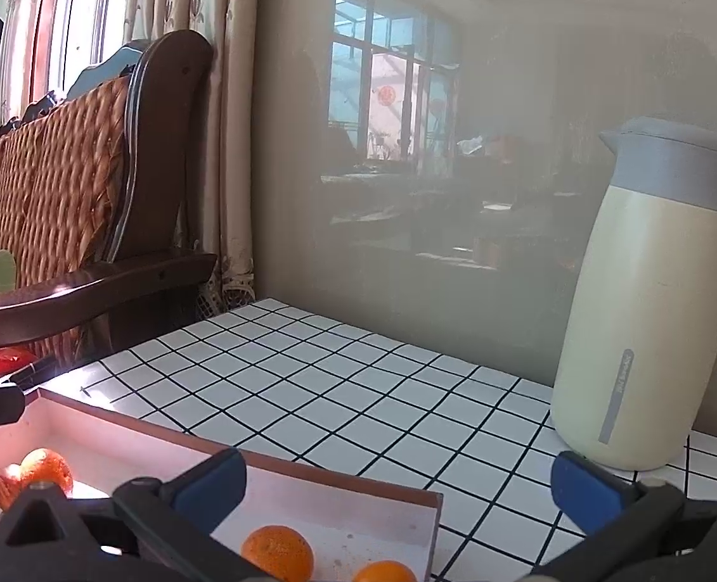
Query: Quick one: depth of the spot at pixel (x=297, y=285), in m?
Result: The camera sees the spot at pixel (x=297, y=285) at a depth of 0.682 meters.
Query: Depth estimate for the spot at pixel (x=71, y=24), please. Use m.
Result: From the viewpoint of this photo, the spot at pixel (x=71, y=24) is 1.449 meters away.
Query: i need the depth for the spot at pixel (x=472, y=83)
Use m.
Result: Along the camera's viewing axis, the spot at pixel (x=472, y=83) is 0.468 meters out.
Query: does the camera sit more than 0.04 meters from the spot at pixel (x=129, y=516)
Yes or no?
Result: Yes
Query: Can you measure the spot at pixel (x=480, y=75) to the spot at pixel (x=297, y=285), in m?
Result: The estimated distance from the spot at pixel (x=297, y=285) to the spot at pixel (x=480, y=75) is 0.381 meters.
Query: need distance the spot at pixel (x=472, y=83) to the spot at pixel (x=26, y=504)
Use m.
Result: distance from the spot at pixel (x=472, y=83) to the spot at pixel (x=26, y=504) is roughly 0.514 meters
